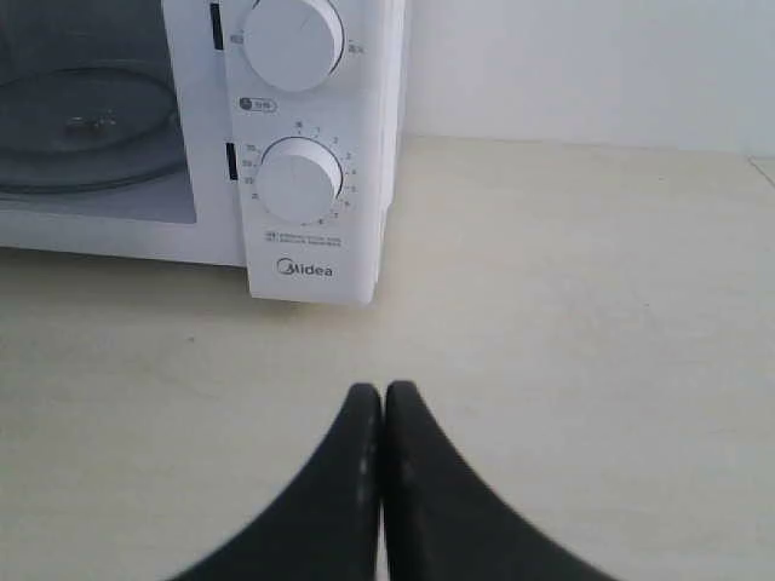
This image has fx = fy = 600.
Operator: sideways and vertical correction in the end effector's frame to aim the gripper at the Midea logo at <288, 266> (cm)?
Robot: It's 5.7 cm left and 6.0 cm down in the gripper's frame.
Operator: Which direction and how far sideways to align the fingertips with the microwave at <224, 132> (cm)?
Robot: Just about 9.1 cm left.
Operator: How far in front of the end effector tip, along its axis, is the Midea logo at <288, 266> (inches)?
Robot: The Midea logo at <288, 266> is 9.8 in ahead.
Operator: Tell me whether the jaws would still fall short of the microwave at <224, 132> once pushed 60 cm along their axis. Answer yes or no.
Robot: No
